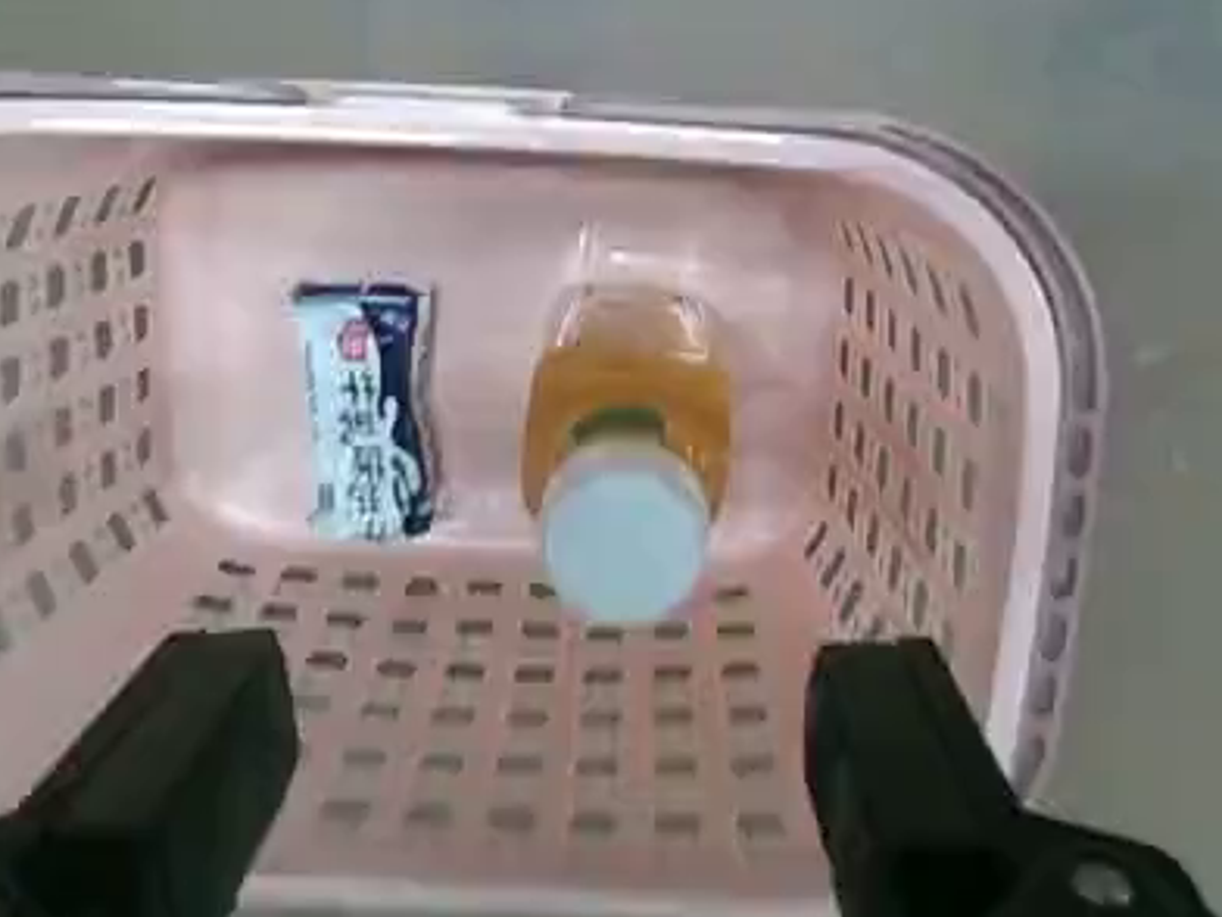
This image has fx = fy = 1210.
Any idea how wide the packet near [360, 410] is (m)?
0.040 metres
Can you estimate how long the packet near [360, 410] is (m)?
0.089 metres
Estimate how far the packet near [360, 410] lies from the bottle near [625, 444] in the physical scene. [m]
0.157 metres
